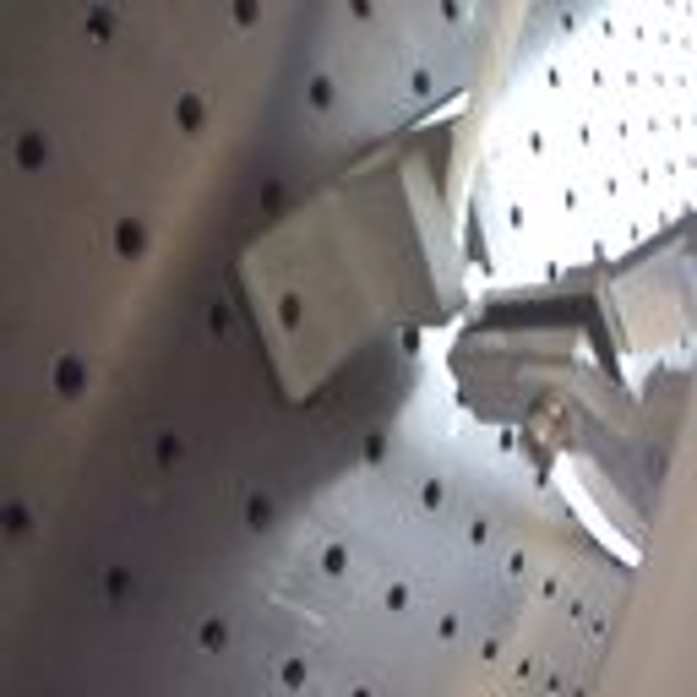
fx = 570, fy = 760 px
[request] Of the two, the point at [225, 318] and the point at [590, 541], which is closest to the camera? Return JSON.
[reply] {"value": "point at [225, 318]"}
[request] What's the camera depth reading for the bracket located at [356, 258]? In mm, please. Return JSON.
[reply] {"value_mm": 141}
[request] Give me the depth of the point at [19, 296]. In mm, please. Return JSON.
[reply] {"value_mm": 99}
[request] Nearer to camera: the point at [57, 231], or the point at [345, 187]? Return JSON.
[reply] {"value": "point at [57, 231]"}
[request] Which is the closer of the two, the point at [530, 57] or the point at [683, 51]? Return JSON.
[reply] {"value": "point at [530, 57]"}
